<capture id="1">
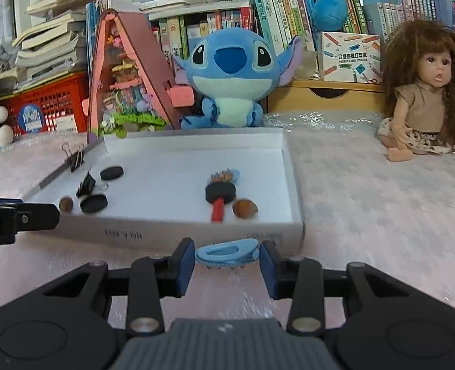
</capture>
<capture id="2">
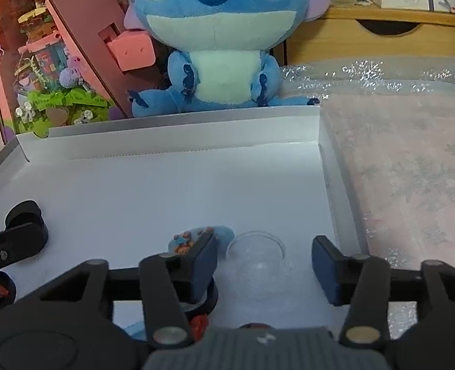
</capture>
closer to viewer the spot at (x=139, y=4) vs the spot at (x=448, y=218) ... the spot at (x=448, y=218)
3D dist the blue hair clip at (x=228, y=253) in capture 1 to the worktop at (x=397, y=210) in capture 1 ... 22.0 centimeters
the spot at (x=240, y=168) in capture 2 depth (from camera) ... 24.6 centimeters
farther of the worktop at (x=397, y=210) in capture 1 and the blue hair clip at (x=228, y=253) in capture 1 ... the worktop
